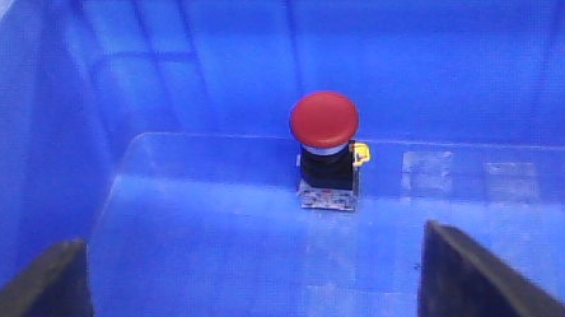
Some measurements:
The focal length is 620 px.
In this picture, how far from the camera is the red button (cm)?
About 32.6cm.
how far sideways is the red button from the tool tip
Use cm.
Right: 4.1cm.
